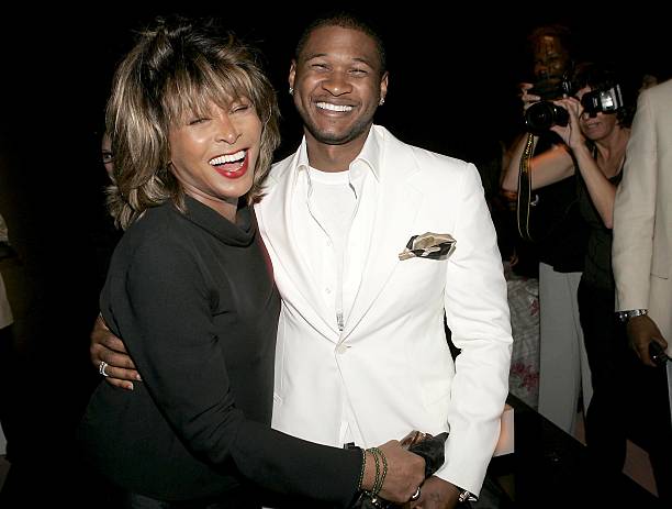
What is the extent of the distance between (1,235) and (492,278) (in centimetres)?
297

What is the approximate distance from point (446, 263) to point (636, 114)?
3.65ft

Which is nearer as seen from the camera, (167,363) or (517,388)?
(167,363)

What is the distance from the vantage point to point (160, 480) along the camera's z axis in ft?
4.66

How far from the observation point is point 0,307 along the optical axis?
3311 mm

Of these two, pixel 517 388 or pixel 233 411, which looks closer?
pixel 233 411

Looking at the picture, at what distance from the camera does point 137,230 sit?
4.35 ft

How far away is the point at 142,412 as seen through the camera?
1433 mm

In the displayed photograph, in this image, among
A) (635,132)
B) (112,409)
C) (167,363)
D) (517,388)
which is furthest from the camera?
(517,388)

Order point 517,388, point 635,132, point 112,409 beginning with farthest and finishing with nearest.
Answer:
point 517,388
point 635,132
point 112,409

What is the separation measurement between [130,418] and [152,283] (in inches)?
16.3

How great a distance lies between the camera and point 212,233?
138 centimetres

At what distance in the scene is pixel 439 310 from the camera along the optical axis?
164cm

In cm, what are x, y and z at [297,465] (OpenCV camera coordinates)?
(-8, 46, 128)

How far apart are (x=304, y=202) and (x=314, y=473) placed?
0.75 meters

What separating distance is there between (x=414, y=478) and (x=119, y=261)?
849mm

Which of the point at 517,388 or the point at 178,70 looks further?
the point at 517,388

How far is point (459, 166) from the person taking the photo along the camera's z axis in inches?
63.2

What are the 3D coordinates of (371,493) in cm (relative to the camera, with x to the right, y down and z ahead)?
(8, 54, 134)

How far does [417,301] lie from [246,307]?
18.0 inches

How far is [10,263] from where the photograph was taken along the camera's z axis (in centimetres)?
438

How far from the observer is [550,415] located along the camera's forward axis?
10.0 feet

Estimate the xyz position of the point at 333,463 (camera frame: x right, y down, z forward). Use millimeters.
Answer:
(-6, 462, 1301)
